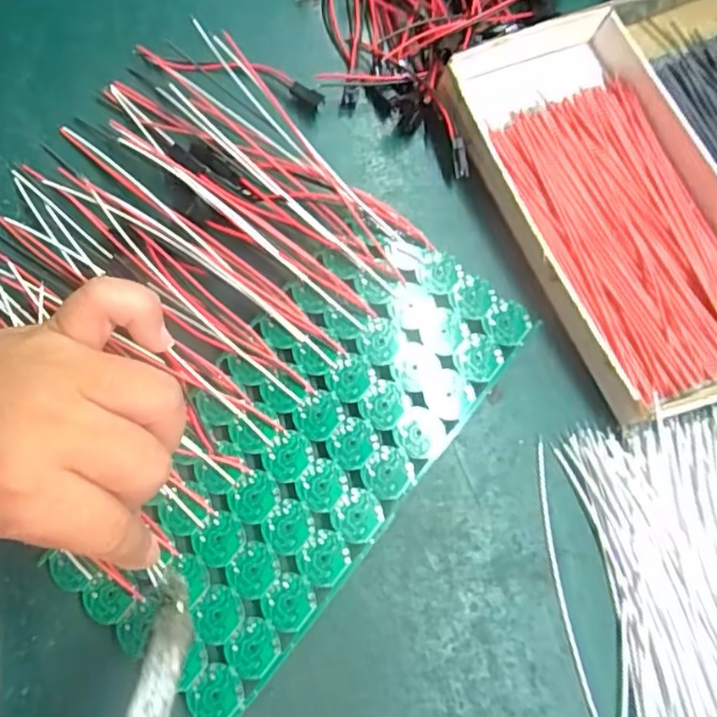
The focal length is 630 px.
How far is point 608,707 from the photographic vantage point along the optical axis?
27.0 centimetres

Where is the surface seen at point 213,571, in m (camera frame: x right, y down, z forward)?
(-0.060, 0.086, 0.245)

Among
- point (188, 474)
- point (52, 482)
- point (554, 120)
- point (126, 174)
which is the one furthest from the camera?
point (554, 120)

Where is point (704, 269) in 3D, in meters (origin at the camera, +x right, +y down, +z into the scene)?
(0.150, -0.040, 0.322)

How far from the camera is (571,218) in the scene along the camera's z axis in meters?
0.314

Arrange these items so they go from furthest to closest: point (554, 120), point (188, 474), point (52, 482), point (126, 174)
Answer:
point (554, 120) > point (126, 174) > point (188, 474) > point (52, 482)

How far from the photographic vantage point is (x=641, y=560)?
282 millimetres

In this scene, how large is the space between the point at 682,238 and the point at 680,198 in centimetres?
2.0

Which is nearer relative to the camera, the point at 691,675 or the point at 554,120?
the point at 691,675

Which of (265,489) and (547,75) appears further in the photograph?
(547,75)

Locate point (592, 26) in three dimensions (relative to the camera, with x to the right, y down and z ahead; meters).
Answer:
(0.110, -0.164, 0.340)

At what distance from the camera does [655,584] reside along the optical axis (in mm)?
280

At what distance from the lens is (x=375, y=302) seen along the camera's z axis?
28.8cm

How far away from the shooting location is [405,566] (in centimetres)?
26.9

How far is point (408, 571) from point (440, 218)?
162mm

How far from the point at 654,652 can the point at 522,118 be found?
0.239 meters

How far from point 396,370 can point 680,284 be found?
13.7cm

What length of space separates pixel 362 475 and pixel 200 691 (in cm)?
10.5

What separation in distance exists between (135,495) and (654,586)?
209 mm

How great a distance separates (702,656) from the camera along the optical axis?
10.89 inches

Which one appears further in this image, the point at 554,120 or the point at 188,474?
the point at 554,120

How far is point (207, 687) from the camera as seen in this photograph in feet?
0.764

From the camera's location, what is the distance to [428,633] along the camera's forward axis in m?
0.264
